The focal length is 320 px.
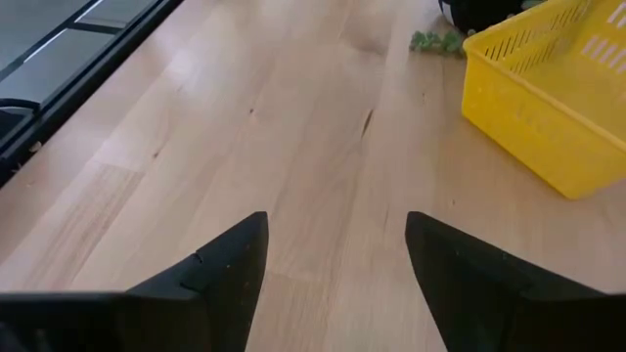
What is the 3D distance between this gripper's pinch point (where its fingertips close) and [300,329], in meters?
0.08

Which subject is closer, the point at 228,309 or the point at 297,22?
the point at 228,309

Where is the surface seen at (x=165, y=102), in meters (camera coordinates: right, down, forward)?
(-0.118, -0.058, 0.254)

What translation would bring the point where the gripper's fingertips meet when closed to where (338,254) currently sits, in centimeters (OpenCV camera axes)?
(0.5, 2.6, 6.7)

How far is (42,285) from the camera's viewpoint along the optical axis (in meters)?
0.17

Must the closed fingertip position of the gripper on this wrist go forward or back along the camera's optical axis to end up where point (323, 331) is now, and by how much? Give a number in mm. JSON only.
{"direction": "forward", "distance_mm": 45}

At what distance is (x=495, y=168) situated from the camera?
20.5 cm

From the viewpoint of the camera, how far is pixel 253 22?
12.50 inches

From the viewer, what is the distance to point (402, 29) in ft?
0.98

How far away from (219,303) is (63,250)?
0.583 ft

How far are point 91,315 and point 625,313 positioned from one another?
2.54 inches

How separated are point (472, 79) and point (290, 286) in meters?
0.17

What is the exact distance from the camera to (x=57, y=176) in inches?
8.46

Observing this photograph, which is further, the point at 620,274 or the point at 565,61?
the point at 565,61

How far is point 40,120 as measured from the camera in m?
0.25

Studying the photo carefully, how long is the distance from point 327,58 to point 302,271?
7.46 inches

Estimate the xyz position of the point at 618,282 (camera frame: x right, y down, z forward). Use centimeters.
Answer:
(15.8, 5.6, 16.2)

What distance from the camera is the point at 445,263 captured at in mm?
82

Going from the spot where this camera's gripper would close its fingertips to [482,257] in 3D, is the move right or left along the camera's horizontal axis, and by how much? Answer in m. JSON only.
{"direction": "right", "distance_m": 0.028}

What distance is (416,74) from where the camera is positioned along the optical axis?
0.856 ft

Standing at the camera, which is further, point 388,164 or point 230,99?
point 230,99

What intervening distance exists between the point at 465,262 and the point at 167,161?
0.20m

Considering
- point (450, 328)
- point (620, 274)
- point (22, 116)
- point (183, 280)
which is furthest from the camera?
point (22, 116)

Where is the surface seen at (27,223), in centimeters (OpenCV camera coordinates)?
(-17.6, 3.1, 19.5)

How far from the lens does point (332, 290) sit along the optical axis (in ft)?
0.54

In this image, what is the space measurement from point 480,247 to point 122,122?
0.841 feet

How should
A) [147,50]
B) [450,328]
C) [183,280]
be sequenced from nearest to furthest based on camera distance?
[183,280] < [450,328] < [147,50]
